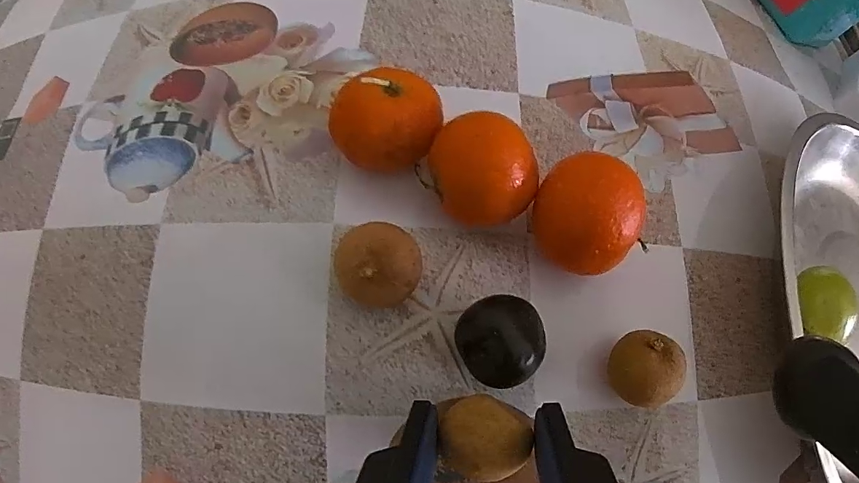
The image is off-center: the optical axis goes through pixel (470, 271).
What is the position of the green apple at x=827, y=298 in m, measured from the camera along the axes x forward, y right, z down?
[0.141, 0.140, 0.001]

